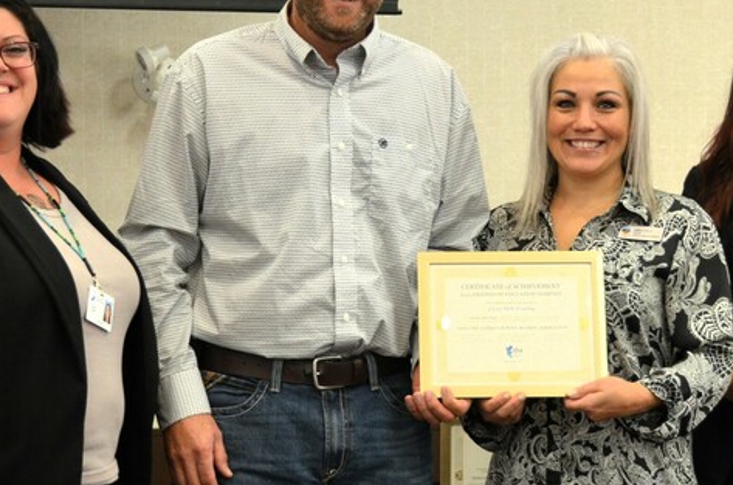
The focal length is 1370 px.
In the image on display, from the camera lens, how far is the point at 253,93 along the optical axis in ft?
7.75

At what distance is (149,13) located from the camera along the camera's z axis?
3.62 metres

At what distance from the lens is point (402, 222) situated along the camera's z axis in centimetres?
238

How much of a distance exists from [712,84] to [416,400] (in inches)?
81.9

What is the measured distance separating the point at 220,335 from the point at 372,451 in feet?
1.06

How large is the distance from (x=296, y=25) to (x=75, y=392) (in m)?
0.77

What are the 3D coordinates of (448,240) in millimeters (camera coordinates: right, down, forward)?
(149, -3, 2484)

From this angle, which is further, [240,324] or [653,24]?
[653,24]

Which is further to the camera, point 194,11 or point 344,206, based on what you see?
point 194,11

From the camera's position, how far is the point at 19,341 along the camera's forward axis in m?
1.99

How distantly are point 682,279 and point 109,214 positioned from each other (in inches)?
73.7

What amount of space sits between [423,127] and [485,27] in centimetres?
148

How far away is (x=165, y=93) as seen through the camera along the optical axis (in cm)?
239

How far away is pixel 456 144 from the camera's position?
251 centimetres

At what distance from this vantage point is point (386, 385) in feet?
7.72

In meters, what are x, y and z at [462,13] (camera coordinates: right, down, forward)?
(0.27, -0.65, 3.83)

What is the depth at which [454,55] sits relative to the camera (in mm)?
3831

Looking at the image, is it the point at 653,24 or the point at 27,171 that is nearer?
the point at 27,171

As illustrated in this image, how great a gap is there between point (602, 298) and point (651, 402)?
19 cm

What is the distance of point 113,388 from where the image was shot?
2.16m

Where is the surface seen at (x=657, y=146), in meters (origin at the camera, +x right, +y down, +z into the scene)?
(0.85, -0.28, 3.99)
